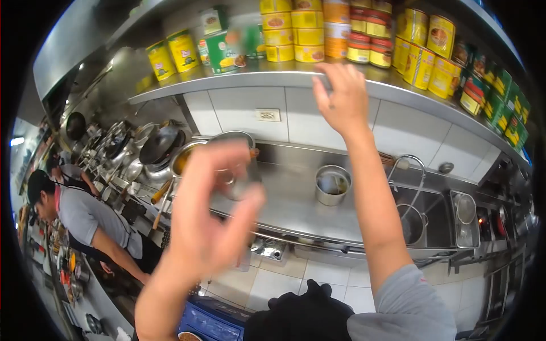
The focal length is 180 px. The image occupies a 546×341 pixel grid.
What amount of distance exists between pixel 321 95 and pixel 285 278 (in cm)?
139.1

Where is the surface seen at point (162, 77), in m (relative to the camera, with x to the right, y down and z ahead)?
(-0.518, -0.444, 0.570)

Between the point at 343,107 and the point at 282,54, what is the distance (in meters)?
0.277

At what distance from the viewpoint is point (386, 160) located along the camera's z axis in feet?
2.366

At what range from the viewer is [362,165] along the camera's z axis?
0.286 m

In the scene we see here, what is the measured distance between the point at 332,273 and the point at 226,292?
0.937 m

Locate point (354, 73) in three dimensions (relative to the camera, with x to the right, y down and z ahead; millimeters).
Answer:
(141, -185, 255)

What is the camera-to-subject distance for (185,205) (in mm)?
137

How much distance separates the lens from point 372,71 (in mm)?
407

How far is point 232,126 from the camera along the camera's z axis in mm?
899

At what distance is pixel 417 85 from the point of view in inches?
11.45

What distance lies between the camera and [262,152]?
4.471 feet

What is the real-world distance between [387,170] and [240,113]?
0.809 meters

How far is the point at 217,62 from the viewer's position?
0.371 m

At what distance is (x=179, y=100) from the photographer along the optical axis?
0.856m

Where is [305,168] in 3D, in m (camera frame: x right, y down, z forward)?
(0.204, -0.048, 1.264)
